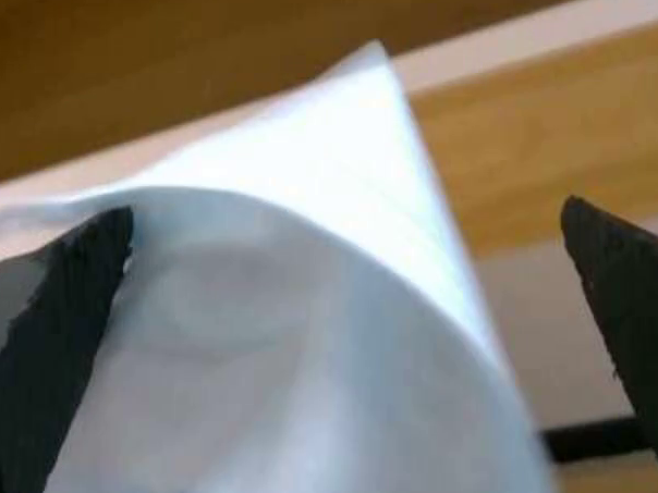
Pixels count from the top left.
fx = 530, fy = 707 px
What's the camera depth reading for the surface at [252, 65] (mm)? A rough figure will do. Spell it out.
Seven hundred thirty-eight millimetres

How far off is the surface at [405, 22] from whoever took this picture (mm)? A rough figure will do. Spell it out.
Seven hundred five millimetres

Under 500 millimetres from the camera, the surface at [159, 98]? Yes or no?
No

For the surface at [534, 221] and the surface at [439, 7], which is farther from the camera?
The surface at [439, 7]

